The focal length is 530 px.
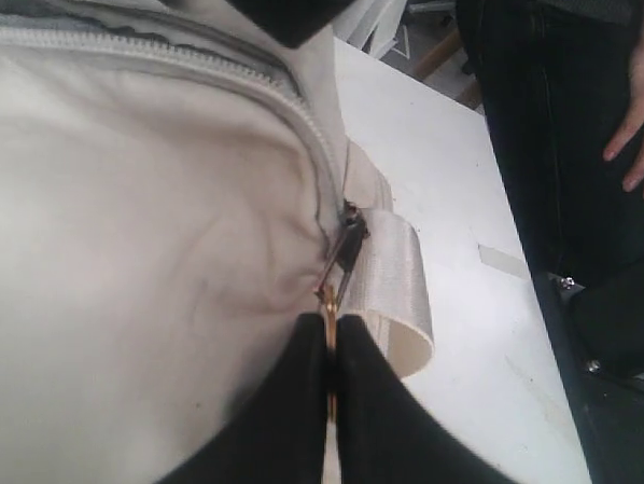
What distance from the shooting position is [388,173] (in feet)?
1.430

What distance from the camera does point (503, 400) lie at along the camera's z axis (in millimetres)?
350

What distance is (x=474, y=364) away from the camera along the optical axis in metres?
0.355

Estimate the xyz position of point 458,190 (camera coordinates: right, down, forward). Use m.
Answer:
(0.122, -0.047, 0.474)

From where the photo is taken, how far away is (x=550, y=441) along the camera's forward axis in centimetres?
35.0

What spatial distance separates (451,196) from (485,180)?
6.6 centimetres

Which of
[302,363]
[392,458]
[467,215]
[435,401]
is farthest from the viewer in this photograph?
[467,215]

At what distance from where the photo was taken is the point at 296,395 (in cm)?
8.5

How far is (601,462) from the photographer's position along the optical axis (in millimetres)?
362

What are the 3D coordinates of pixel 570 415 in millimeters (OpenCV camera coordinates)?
(170, 118, 374)

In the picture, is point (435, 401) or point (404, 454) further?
point (435, 401)

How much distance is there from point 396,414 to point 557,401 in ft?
1.128

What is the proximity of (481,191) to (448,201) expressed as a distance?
0.056 meters

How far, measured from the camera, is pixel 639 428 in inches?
15.63

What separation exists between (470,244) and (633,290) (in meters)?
0.118

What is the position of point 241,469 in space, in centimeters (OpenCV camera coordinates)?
(-1.0, 2.7, 6.6)

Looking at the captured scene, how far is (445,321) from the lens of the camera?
1.199 feet

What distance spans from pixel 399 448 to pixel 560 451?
330 millimetres

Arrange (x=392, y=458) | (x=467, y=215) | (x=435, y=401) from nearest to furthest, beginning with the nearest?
(x=392, y=458), (x=435, y=401), (x=467, y=215)

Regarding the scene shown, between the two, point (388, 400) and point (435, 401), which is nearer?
point (388, 400)

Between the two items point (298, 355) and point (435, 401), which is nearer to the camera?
point (298, 355)

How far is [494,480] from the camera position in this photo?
64 mm

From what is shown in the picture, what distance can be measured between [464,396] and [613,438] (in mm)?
128
